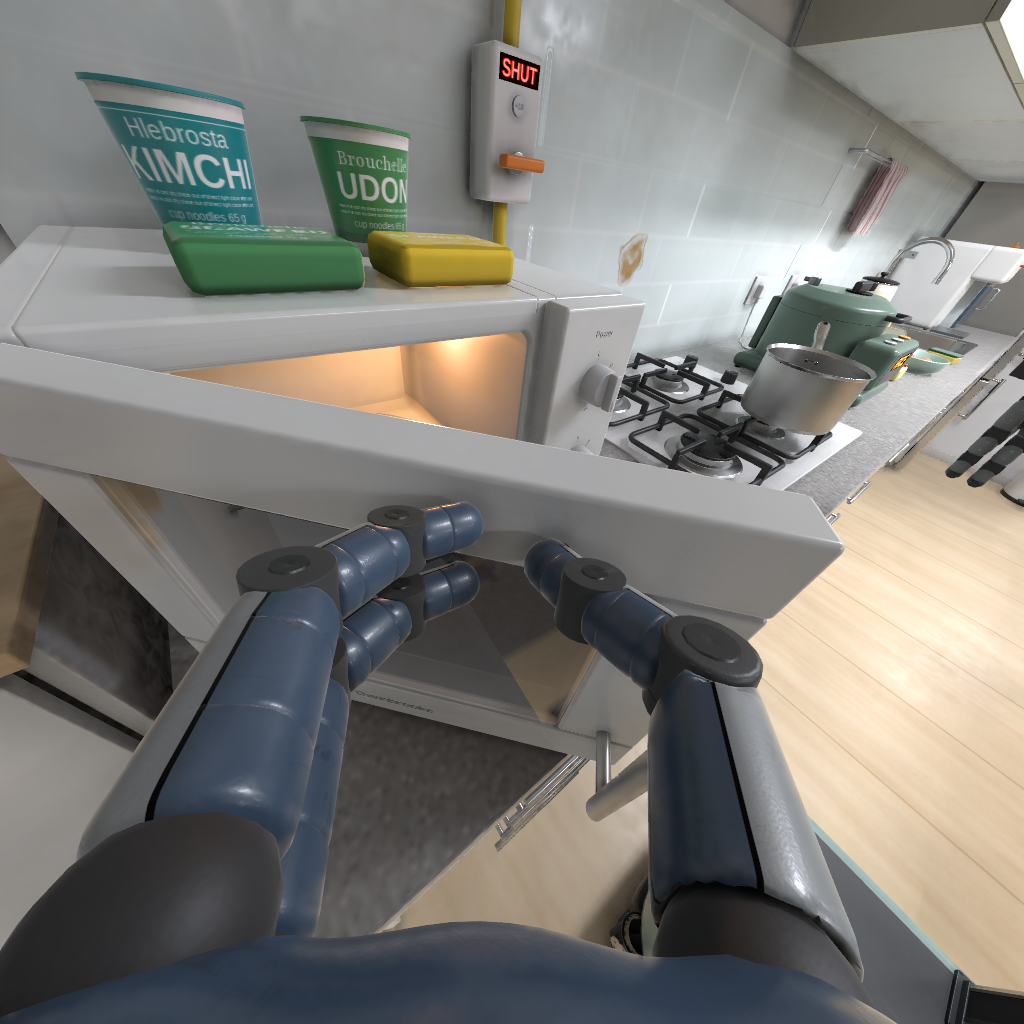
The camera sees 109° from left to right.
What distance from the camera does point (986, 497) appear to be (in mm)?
2472

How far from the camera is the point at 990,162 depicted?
1.492m

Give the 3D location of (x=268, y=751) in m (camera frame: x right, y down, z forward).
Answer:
(-0.028, 0.027, 0.041)

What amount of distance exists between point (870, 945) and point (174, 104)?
1.489 m

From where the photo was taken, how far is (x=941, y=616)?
1.641 metres

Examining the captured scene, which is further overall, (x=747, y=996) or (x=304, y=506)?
(x=304, y=506)

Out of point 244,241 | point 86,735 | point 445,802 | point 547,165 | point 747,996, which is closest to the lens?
point 747,996

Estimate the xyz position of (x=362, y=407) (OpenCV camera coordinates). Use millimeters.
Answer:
(-243, -170, 586)

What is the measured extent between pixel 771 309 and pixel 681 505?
129.1cm

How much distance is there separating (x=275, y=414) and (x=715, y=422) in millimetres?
817

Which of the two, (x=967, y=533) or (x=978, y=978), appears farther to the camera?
(x=967, y=533)

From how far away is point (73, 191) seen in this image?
1.175 feet

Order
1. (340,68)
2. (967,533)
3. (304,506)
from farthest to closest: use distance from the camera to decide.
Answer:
(967,533)
(340,68)
(304,506)

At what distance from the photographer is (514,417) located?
0.403 metres

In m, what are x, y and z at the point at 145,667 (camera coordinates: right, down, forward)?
(-0.390, 0.165, 0.384)

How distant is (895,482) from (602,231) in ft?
10.020

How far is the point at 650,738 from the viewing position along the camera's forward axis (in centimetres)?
6.6

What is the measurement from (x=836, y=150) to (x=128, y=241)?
1682mm

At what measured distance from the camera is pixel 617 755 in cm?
26.4

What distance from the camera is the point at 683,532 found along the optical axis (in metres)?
0.120

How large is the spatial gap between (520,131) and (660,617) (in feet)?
2.295

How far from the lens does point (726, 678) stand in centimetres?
7.0
